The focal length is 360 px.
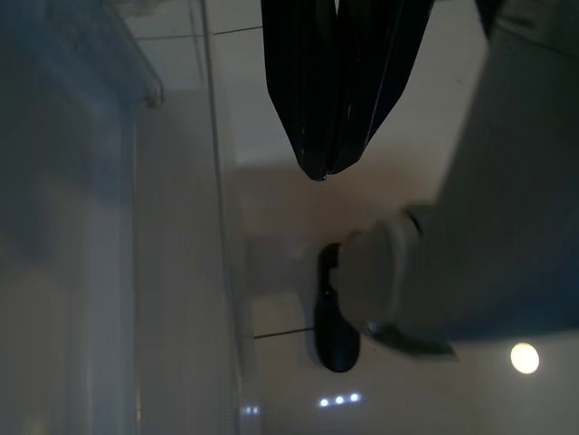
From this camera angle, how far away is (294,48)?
0.068m

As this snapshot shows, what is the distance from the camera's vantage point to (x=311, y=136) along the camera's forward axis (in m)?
0.083

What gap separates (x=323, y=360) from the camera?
0.560m

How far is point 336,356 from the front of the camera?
0.548 metres

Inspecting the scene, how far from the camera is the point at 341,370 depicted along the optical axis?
0.551m

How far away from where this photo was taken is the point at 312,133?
0.270 ft
